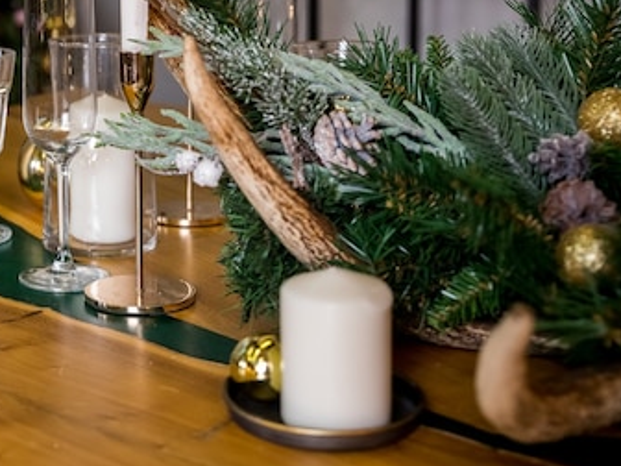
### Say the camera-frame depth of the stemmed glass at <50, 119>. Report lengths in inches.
Approx. 59.0 in.

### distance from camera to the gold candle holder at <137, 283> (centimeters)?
Approx. 146.4 cm.

